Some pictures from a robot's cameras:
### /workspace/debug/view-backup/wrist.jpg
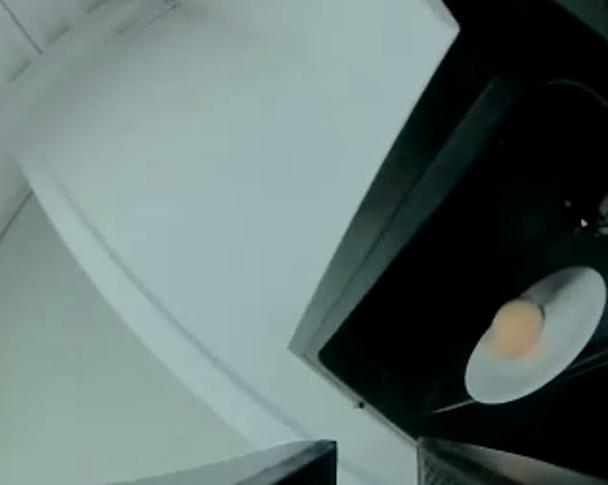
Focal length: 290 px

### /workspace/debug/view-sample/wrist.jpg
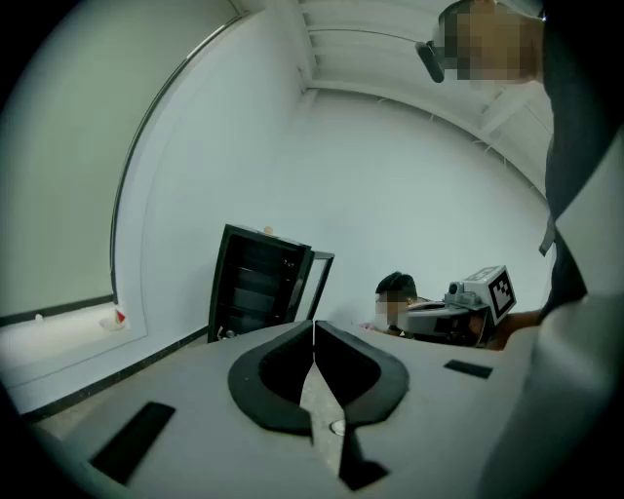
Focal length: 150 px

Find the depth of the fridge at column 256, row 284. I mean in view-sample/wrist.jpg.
~32.4 in
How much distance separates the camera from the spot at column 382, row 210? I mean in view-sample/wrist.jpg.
~44.3 in
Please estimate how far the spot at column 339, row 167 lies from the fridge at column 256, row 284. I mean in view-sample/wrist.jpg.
~44.2 in
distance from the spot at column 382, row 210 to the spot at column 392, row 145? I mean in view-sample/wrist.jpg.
~25.6 in
